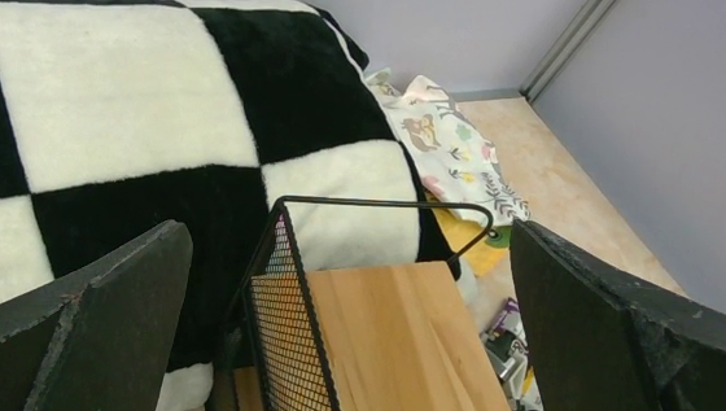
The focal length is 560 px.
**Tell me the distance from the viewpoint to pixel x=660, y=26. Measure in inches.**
Approx. 32.3 inches.

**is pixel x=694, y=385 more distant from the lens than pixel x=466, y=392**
No.

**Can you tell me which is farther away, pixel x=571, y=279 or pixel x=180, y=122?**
Pixel x=180, y=122.

